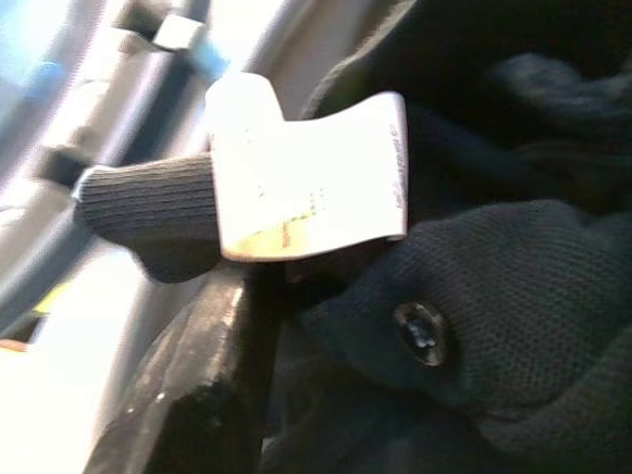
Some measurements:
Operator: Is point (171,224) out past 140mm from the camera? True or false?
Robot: False
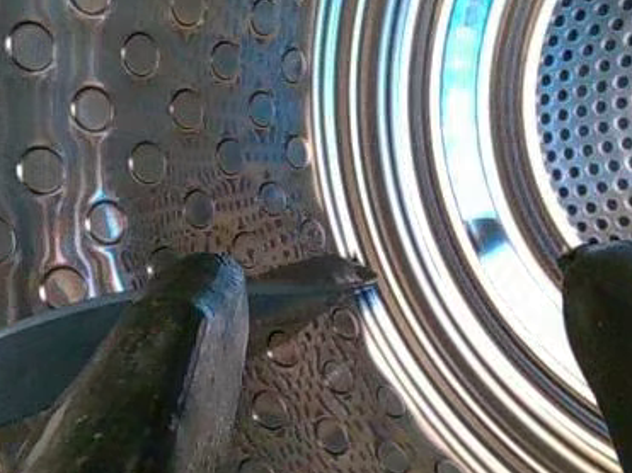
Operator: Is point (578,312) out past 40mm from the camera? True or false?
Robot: True
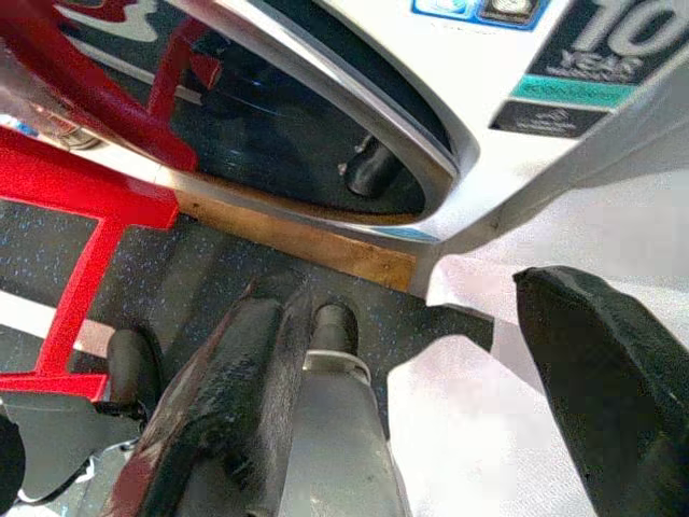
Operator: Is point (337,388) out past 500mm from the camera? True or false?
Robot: False
